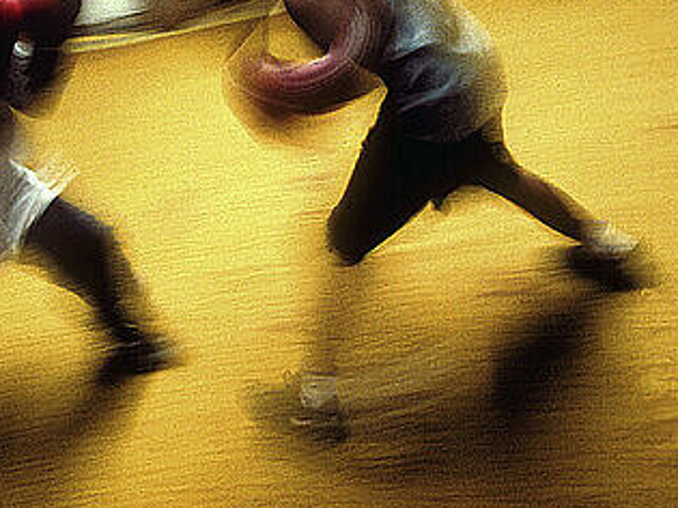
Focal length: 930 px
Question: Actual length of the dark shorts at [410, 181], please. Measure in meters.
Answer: 0.53

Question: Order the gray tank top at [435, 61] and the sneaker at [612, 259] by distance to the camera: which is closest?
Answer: gray tank top

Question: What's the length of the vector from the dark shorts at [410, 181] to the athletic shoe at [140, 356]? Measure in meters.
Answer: 1.11

